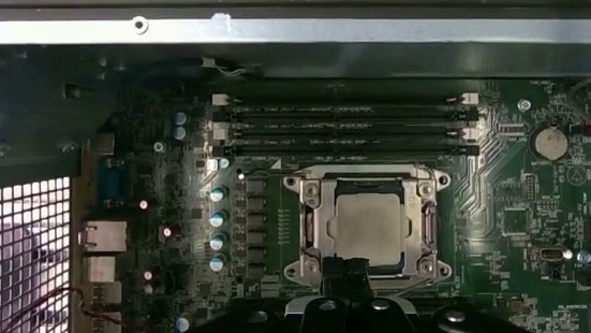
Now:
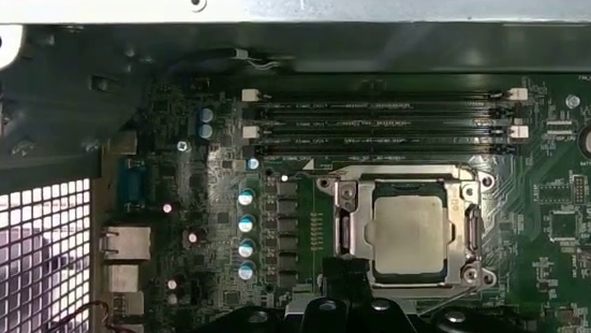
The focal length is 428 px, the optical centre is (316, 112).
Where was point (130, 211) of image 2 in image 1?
[110, 207]
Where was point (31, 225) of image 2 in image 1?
[11, 218]
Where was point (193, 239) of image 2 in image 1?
[168, 232]
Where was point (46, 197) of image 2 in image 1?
[26, 193]
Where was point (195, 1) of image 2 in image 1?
[139, 25]
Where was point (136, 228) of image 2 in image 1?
[113, 222]
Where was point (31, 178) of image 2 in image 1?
[12, 176]
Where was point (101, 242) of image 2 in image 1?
[80, 235]
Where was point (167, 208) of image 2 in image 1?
[144, 205]
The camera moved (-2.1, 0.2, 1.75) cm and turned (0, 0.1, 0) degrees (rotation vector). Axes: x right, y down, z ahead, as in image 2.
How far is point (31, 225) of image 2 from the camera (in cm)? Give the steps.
Match in image 1: (11, 218)
Lens distortion: small
Without the rotation = (11, 218) rotated by (0, -0.1, 0) degrees = (10, 218)
Parallax in x = 10 - 31 = -21 px
Pixels from centre = 10 - 316 = -306 px
Depth = (focal length * move right - pixels from centre * move ahead) / parallax = (428 * (-2.1) - (-306) * 1.75) / (-21) = (-898.8 - (-535.5)) / (-21) = -363.3 / (-21) = 17.3 cm
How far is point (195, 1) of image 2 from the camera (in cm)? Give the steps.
Match in image 1: (139, 25)
Lens distortion: small
Without the rotation = (139, 25) rotated by (0, -0.1, 0) degrees = (138, 25)
Parallax in x = 138 - 195 = -57 px
Pixels from centre = 138 - 316 = -178 px
Depth = (focal length * move right - pixels from centre * move ahead) / parallax = (428 * (-2.1) - (-178) * 1.75) / (-57) = (-898.8 - (-311.5)) / (-57) = -587.3 / (-57) = 10.3 cm
